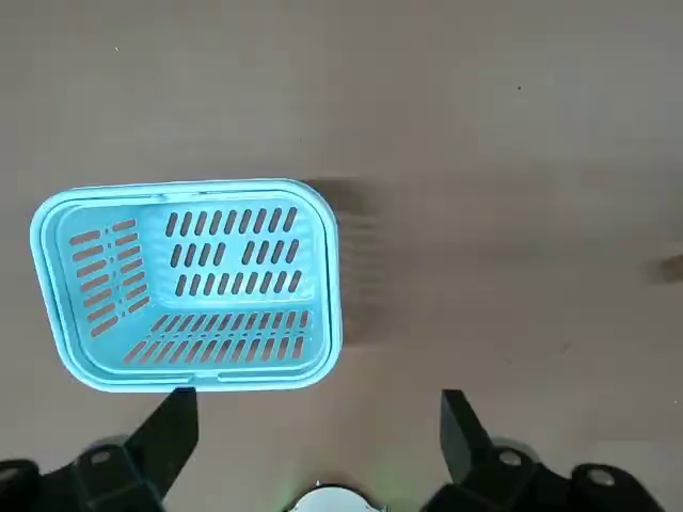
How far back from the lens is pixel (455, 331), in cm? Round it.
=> 64
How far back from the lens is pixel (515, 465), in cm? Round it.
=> 9
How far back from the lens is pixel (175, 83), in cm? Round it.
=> 56
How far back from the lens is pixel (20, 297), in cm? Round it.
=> 64
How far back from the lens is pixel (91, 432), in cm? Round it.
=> 71
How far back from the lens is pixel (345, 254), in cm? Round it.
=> 61
